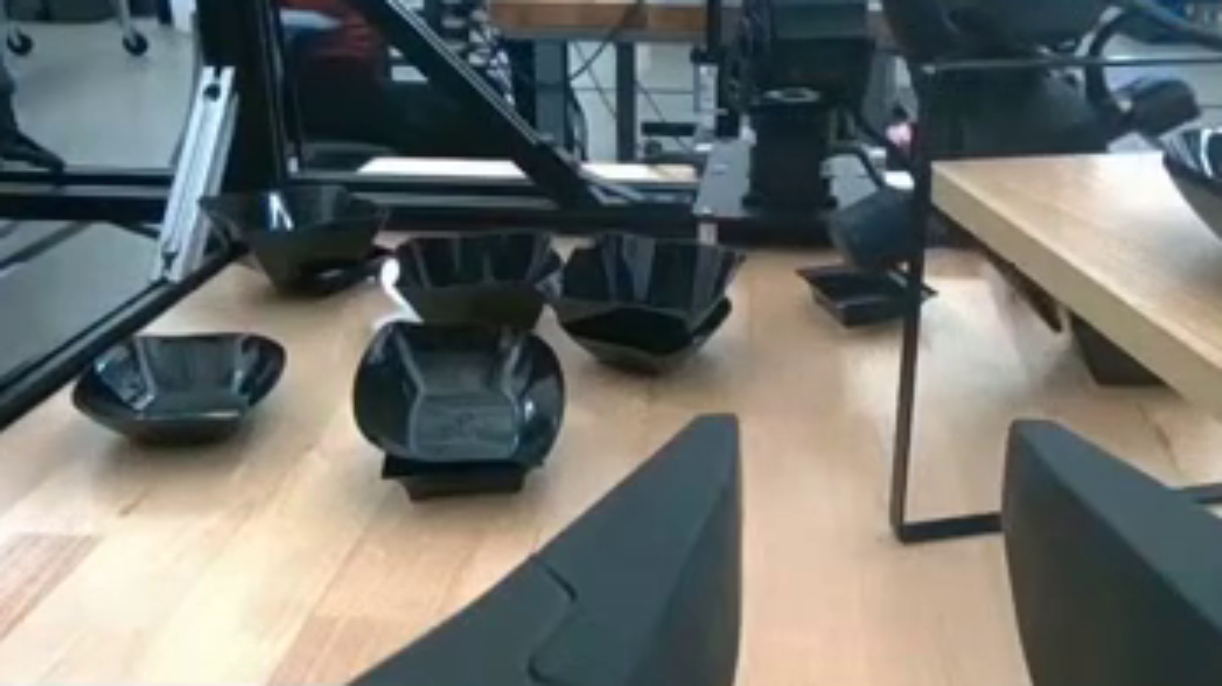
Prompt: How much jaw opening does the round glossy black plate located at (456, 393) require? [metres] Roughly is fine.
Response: 0.09 m

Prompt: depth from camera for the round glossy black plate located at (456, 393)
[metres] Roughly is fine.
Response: Roughly 0.52 m from the viewpoint.

